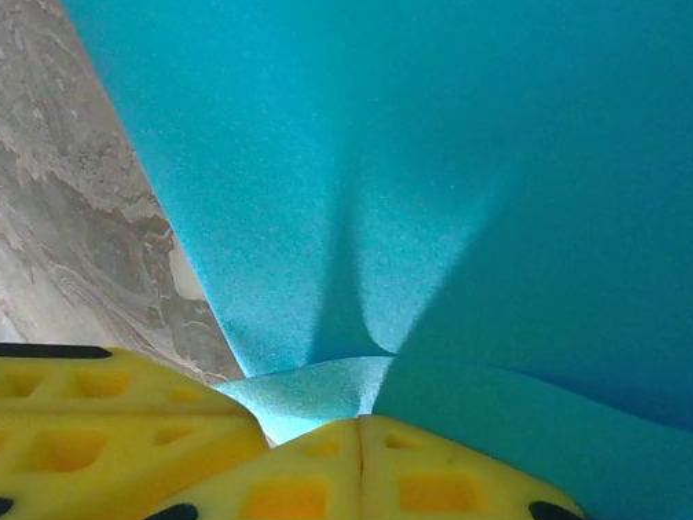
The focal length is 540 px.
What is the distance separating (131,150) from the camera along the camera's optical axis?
4.34 inches

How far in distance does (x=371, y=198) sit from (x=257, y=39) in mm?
27

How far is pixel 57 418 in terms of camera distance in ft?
0.269

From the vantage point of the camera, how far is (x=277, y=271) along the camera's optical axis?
0.092 metres

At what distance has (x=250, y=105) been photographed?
7.8 centimetres

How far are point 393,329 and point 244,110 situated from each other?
0.039m

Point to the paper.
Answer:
(466, 117)

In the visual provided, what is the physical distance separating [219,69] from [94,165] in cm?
6.3

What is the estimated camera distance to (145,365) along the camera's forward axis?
10.1 cm

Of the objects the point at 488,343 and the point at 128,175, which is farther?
the point at 128,175

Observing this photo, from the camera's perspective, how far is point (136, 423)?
0.083m

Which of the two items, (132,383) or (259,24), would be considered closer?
(259,24)

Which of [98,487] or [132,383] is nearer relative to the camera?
[98,487]

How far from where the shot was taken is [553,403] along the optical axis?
0.064 metres

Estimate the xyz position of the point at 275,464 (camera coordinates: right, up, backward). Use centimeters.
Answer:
(-1.0, -2.8, -7.5)

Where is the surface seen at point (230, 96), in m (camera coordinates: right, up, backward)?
(-0.017, 0.025, -0.080)

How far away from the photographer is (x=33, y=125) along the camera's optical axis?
0.142m

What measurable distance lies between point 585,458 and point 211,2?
0.077 meters
